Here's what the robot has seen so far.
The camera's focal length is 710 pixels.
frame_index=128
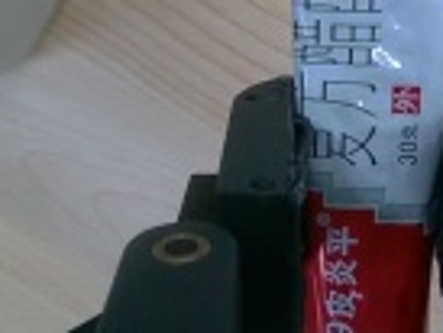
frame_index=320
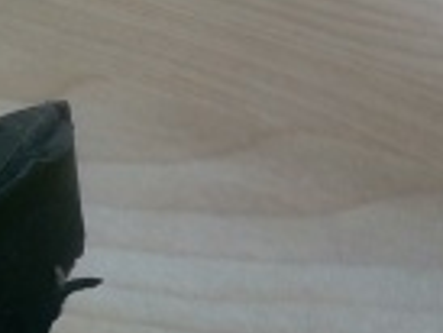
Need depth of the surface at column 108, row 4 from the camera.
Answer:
0.204 m
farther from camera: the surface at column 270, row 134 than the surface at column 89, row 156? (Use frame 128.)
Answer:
no
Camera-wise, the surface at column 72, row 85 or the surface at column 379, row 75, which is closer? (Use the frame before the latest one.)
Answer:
the surface at column 379, row 75
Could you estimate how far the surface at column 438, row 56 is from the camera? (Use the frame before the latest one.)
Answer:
0.084 m
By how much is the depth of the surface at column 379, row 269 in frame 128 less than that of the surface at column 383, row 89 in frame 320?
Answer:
0.088 m
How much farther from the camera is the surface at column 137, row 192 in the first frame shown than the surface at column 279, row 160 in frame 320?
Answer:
0.077 m
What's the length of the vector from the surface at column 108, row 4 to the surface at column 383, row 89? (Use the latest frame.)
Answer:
0.082 m
